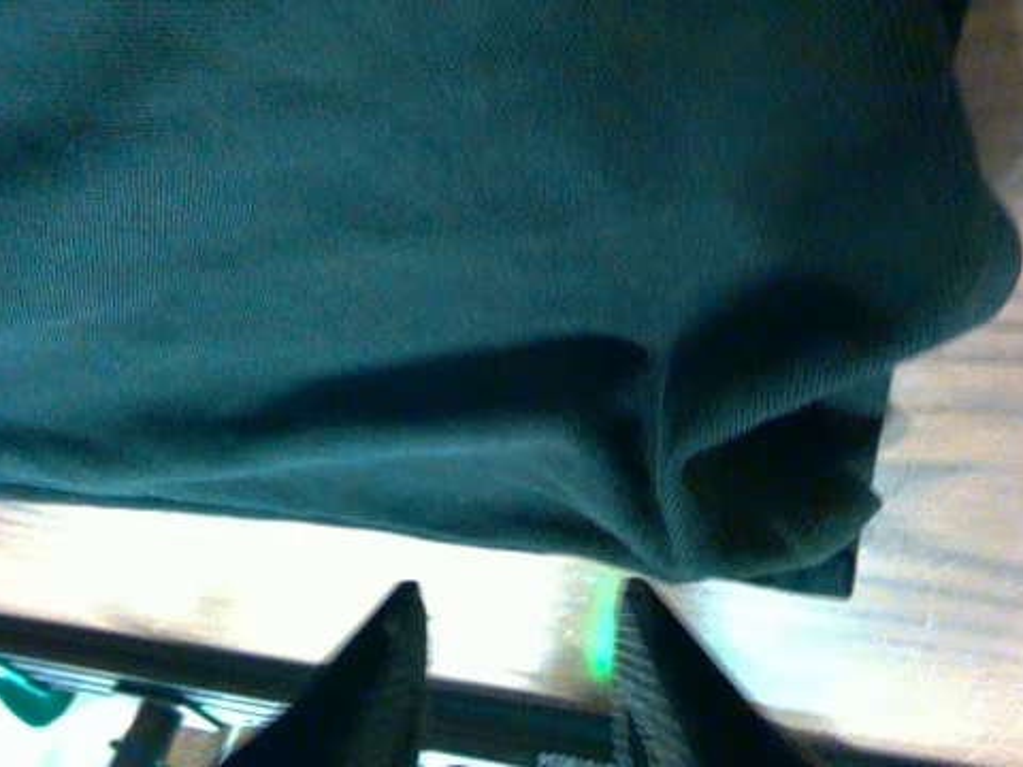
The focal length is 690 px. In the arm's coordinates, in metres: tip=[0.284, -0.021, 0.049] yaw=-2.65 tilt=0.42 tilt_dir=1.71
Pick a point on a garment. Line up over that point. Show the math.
Garment: pixel (478, 273)
Going straight down, the gripper lands at: (568, 341)
Gap right in the image: about -0.018 m
Gap up in the image: about 0.011 m
Image right, in the arm's axes = (cos(yaw), sin(yaw)) = (cos(-2.65), sin(-2.65)) = (-0.882, -0.472)
Image up, in the arm's axes = (-sin(yaw), cos(yaw)) = (0.472, -0.882)
Move = gap right * image right + gap up * image up = -0.018 * (-0.882, -0.472) + 0.011 * (0.472, -0.882) = (0.021, -0.001) m
Goal = tip + move = (0.284, -0.021) + (0.021, -0.001) = (0.305, -0.022) m
Distance to move = sqrt(0.021^2 + (-0.001)^2) = 0.021 m
Lined up to begin with (within 0.02 m)? 0.021 >= 0.02, so no
